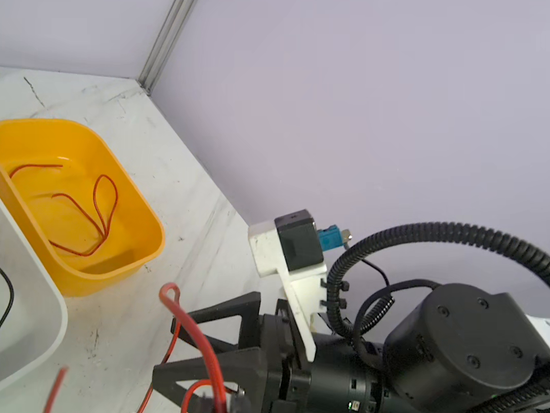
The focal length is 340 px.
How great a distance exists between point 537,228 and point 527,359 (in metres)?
0.48

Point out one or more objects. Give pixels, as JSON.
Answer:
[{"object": "orange-red cable", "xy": [192, 330]}]

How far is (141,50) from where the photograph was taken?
802 mm

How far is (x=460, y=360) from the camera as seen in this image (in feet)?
0.64

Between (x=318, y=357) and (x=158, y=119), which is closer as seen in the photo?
(x=318, y=357)

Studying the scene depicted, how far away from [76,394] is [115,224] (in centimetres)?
23.5

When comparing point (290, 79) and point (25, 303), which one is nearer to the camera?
point (25, 303)

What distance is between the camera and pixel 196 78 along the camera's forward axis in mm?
821

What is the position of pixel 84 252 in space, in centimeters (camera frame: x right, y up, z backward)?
(-26.0, -5.8, -43.7)

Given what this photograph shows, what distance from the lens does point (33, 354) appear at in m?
0.32

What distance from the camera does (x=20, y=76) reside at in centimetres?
56.1

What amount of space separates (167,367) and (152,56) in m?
0.79

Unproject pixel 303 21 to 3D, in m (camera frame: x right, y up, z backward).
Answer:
(0.049, 0.329, -0.689)

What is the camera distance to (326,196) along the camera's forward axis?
740 mm

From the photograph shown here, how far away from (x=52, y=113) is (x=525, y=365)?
26.39 inches

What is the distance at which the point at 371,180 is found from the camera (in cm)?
69.4

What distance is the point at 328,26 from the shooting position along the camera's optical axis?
2.202ft

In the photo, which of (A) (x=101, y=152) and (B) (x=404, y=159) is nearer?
(A) (x=101, y=152)
